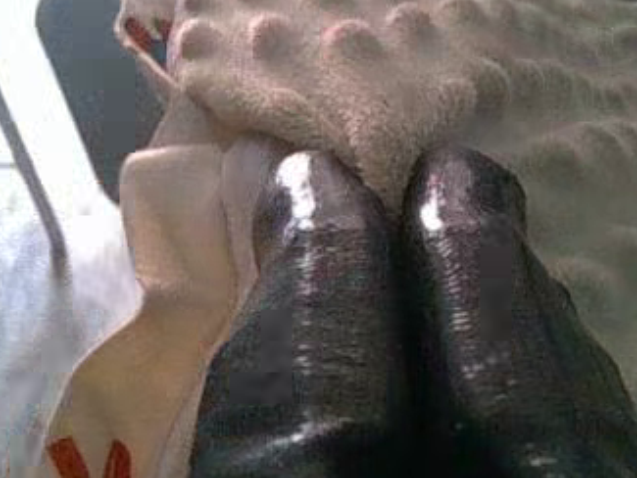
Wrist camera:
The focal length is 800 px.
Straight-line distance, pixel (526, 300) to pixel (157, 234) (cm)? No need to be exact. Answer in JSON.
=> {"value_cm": 7}
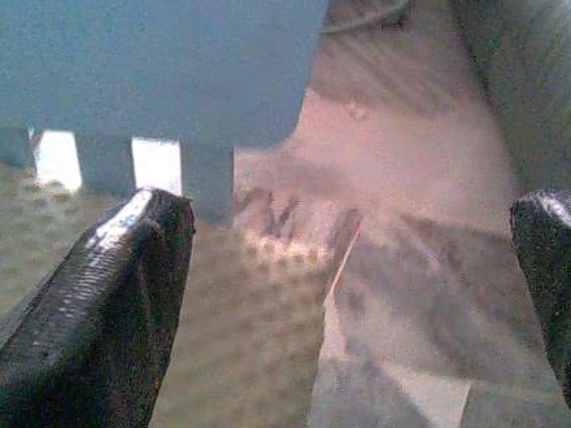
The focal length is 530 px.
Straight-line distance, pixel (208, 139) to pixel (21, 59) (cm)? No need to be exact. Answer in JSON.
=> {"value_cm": 15}
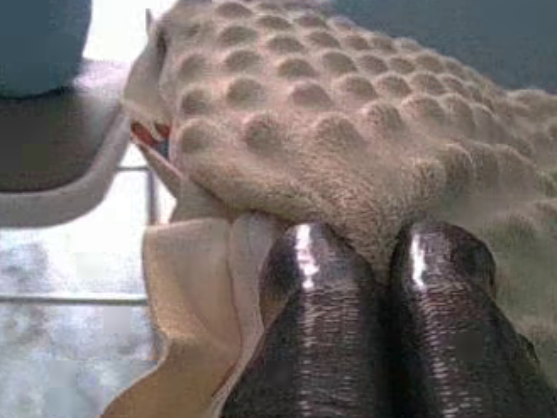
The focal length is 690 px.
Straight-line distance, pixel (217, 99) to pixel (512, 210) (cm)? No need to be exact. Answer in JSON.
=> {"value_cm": 6}
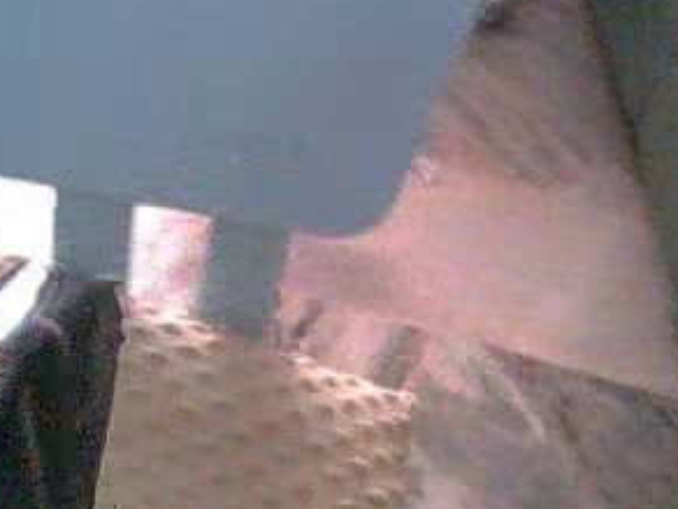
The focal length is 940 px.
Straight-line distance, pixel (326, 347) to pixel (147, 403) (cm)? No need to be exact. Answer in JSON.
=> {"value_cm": 57}
